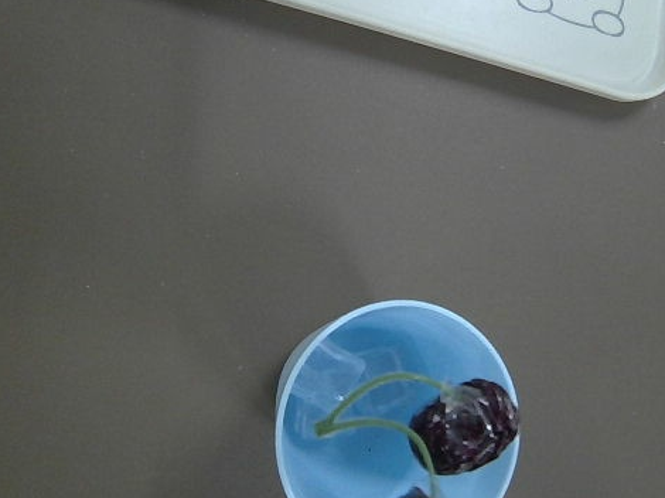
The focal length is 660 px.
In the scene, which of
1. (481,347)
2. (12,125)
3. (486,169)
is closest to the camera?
(481,347)

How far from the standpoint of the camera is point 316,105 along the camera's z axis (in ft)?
0.937

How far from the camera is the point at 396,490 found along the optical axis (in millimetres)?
258

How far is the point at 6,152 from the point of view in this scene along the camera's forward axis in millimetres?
260

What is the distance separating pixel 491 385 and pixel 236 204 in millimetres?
129

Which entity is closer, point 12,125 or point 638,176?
point 12,125

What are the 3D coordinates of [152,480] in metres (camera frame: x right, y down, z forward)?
(-0.069, 0.089, 0.262)

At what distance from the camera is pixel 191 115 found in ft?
0.902

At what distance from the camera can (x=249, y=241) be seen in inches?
10.87

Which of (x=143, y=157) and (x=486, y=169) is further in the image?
(x=486, y=169)

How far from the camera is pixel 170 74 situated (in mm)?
274

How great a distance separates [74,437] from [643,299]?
0.257 m

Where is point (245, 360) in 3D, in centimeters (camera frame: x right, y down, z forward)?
(-3.5, 4.5, 27.2)

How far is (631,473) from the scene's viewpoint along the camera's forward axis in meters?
0.302

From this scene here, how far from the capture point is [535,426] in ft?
0.967

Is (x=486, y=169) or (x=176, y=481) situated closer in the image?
(x=176, y=481)

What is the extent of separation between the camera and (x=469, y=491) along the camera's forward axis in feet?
0.699

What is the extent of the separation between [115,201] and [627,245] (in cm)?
23.4

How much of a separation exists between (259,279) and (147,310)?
0.148 feet

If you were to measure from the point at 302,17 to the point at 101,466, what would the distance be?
0.657ft

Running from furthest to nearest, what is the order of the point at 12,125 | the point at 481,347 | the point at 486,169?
the point at 486,169 > the point at 12,125 > the point at 481,347

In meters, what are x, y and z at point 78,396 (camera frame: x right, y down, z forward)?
(-0.096, 0.056, 0.259)

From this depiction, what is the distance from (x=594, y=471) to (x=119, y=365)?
0.699ft
